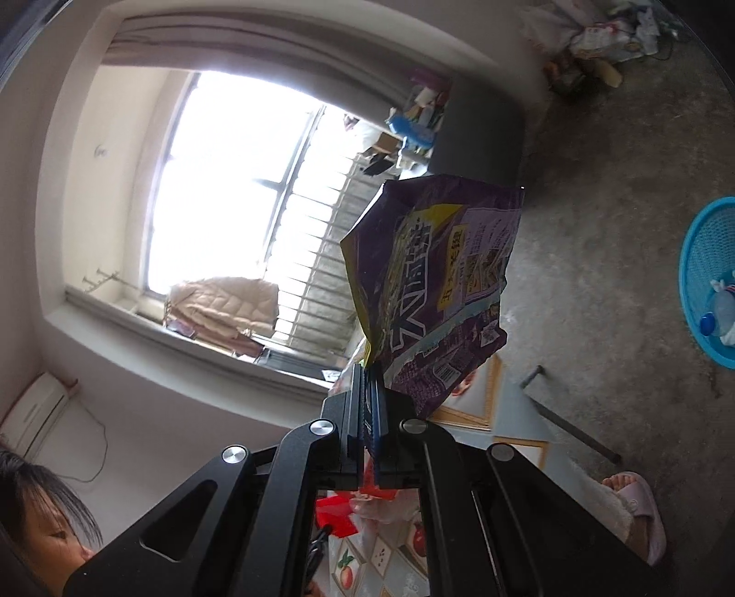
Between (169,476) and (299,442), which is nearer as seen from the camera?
(299,442)

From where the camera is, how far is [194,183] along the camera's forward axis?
7.041 feet

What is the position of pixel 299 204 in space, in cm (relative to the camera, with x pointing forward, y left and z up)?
(233.5, 57.0, 86.8)

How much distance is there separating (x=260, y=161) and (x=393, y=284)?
8.453 feet

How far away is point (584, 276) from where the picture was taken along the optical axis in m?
0.60

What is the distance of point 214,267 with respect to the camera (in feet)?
8.15

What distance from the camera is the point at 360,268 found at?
0.10m

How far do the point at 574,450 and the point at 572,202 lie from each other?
28.55 inches

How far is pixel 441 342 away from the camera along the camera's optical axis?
15.5 cm

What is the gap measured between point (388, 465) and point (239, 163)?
2.70 meters

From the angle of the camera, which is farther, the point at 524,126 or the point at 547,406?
the point at 524,126

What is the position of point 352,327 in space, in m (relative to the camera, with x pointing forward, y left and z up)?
(2.876, 0.125, -0.242)

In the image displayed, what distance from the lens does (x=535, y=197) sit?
869mm

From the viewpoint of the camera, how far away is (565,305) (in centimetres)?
65.6

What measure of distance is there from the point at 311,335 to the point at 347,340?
37.6 centimetres

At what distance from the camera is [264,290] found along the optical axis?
2.25m

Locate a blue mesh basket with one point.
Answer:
(704, 279)

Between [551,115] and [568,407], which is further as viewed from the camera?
[551,115]
